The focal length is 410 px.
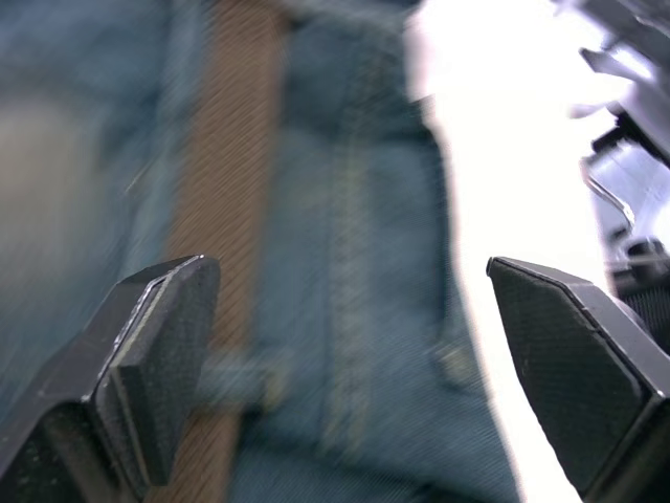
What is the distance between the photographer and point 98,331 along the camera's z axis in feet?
0.21

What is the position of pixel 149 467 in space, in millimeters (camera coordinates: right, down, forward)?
(-31, 37, 68)

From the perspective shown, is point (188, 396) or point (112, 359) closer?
point (112, 359)

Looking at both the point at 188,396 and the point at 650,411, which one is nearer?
the point at 650,411

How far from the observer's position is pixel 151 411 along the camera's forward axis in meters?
0.06

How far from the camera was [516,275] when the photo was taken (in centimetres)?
9.0

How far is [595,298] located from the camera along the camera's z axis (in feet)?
0.23

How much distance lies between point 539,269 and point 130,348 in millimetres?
76

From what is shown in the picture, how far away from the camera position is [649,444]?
0.06 m

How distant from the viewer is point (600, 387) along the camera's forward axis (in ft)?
0.21

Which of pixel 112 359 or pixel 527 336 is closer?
pixel 112 359

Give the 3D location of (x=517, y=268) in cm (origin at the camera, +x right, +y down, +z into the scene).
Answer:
(4.0, 0.4, 9.0)

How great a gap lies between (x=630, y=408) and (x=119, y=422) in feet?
0.25

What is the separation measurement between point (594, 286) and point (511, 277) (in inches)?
0.76

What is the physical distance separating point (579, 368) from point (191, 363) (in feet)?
0.24

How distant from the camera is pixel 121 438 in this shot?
0.201 ft

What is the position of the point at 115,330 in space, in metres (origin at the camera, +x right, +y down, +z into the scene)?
(-0.033, 0.013, 0.063)

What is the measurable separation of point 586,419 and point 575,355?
0.01 metres

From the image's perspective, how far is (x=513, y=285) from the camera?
0.297 ft

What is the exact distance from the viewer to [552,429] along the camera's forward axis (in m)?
0.08
